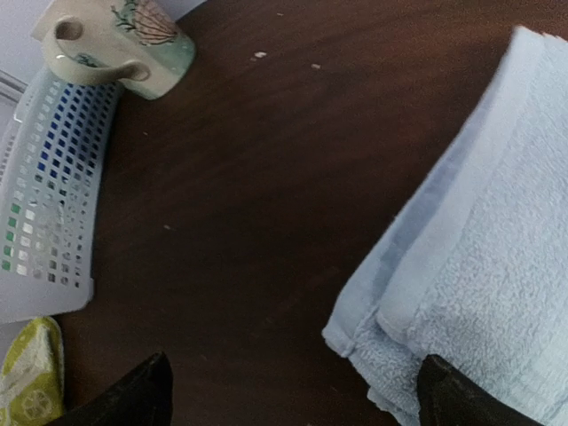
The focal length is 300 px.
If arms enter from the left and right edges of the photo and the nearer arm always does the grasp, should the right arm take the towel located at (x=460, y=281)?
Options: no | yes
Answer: yes
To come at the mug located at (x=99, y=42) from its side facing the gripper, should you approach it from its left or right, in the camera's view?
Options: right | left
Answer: right
